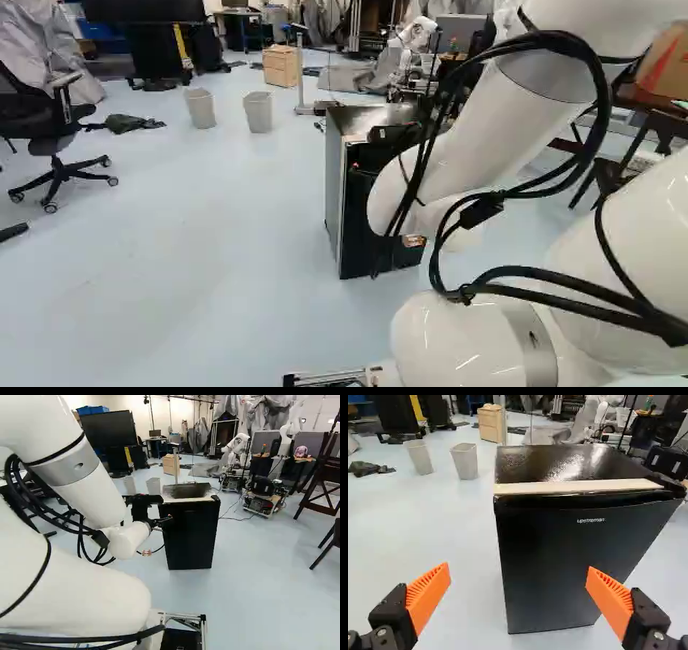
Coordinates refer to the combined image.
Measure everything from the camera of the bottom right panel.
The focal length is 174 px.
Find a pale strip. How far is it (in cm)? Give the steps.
Position in the image: (578, 487)
Edge pixels: (494, 490), (658, 484)
Size in pixels = sqrt((658 - 494)**2 + (490 - 484)**2) = 164 px
Physical size ~ 42.2 cm
Distance from the camera = focal length * physical size / size in pixels = 174 * 42.2 / 164 = 44.8 cm
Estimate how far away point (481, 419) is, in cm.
320.3
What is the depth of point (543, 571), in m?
0.556
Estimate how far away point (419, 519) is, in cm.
158.6
